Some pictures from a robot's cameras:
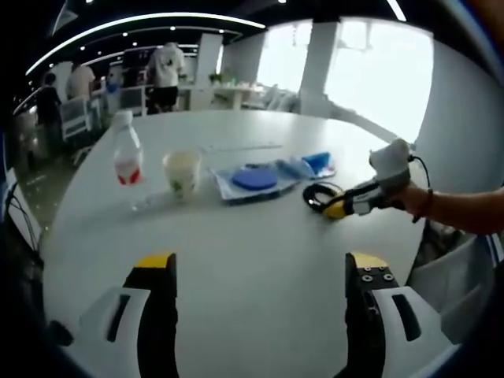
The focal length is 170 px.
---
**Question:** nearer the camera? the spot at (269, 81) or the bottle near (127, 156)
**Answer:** bottle near (127, 156)

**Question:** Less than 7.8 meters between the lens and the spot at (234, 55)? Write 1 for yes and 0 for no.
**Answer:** 1

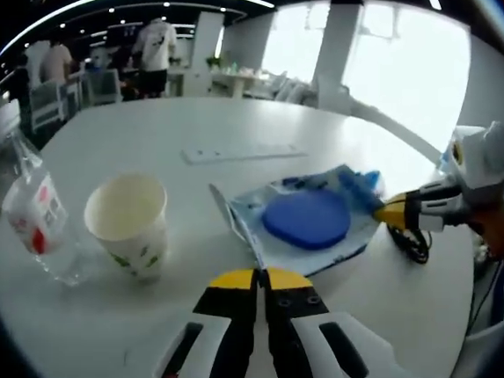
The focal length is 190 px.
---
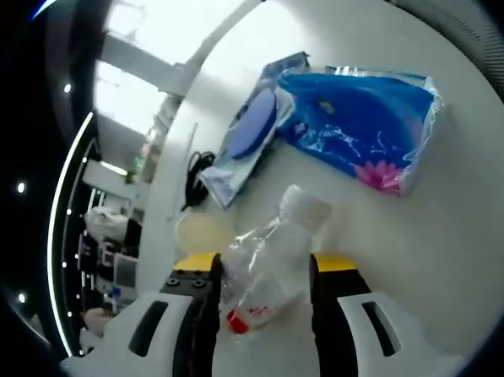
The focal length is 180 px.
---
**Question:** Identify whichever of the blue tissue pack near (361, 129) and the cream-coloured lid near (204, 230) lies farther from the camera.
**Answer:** cream-coloured lid

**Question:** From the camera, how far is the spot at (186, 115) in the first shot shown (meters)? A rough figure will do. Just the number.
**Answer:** 0.8

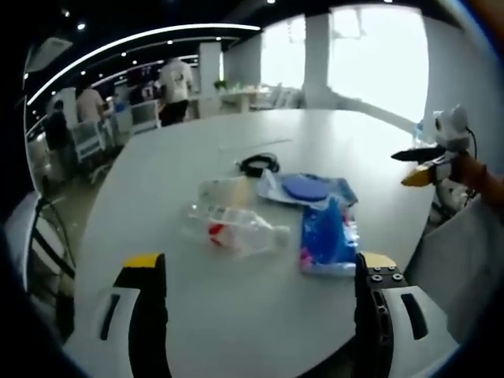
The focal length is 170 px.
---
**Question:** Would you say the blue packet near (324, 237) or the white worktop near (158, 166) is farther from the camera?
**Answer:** white worktop

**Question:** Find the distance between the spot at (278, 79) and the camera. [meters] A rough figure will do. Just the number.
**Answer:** 3.4

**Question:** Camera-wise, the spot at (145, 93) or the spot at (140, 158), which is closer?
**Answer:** spot at (140, 158)

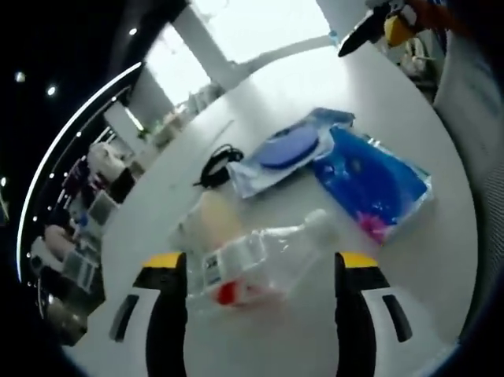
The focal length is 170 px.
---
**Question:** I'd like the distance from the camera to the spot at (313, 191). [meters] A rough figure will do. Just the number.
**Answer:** 0.2

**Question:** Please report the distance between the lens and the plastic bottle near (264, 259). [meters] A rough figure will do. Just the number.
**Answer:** 0.1

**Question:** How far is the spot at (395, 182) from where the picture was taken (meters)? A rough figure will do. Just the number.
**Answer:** 0.1

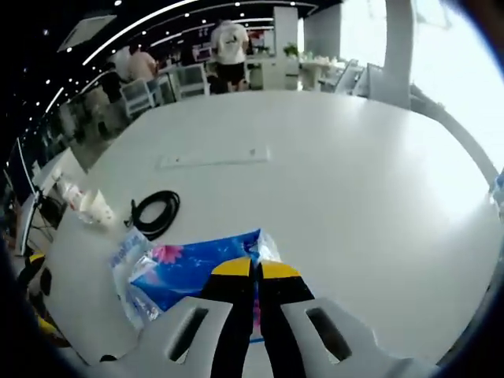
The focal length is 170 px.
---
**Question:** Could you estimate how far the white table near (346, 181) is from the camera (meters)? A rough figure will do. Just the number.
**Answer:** 0.3

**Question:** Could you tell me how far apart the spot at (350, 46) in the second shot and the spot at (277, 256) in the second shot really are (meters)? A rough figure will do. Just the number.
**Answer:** 3.0

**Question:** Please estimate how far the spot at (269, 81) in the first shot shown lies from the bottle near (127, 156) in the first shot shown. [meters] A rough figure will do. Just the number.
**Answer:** 4.2

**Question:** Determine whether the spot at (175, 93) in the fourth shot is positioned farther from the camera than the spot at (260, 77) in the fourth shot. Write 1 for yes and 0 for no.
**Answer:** 0

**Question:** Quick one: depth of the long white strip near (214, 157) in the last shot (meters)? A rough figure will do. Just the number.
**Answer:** 0.4

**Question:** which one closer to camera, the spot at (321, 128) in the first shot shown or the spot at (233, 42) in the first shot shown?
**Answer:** spot at (321, 128) in the first shot shown

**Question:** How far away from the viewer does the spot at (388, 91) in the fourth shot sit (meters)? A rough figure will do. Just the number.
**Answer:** 1.5

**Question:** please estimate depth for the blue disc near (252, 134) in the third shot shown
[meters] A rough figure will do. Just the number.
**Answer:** 0.2

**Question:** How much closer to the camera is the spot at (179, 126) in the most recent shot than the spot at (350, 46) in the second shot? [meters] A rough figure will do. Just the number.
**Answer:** 1.3

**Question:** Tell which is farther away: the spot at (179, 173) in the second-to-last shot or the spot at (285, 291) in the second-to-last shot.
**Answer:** spot at (179, 173) in the second-to-last shot

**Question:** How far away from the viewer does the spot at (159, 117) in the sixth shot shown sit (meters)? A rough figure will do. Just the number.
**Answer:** 0.7

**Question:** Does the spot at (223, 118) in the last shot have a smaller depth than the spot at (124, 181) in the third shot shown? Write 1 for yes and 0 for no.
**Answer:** 1

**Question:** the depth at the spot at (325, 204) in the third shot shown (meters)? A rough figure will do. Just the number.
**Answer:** 0.1

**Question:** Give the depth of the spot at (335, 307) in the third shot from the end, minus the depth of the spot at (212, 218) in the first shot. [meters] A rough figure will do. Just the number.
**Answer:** -0.1

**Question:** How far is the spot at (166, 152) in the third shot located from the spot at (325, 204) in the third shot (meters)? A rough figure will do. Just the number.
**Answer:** 0.9

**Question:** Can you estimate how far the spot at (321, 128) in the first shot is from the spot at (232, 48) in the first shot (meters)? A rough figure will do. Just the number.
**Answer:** 5.9

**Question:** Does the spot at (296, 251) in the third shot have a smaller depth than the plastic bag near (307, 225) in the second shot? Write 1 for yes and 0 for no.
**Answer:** 1

